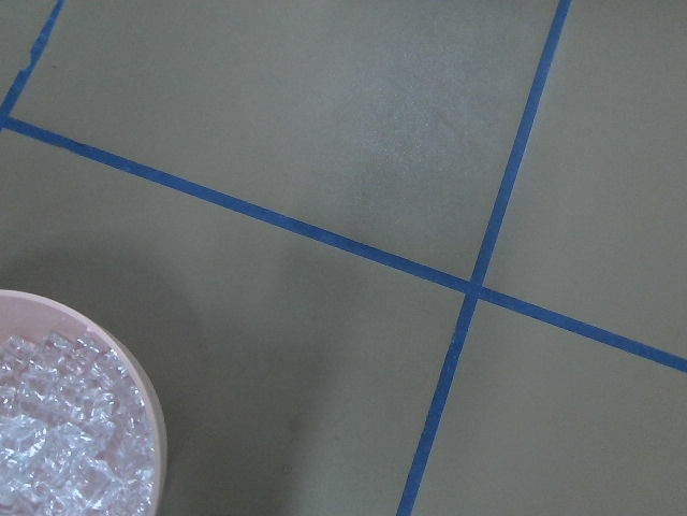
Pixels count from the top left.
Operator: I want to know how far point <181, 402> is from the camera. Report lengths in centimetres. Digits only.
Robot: 36.3
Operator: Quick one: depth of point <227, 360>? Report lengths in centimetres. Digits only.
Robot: 36.9
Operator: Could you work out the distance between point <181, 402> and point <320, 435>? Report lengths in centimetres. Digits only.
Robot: 10.4
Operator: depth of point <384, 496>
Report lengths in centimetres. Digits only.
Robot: 35.7
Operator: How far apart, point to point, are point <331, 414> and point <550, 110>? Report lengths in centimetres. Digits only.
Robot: 30.4
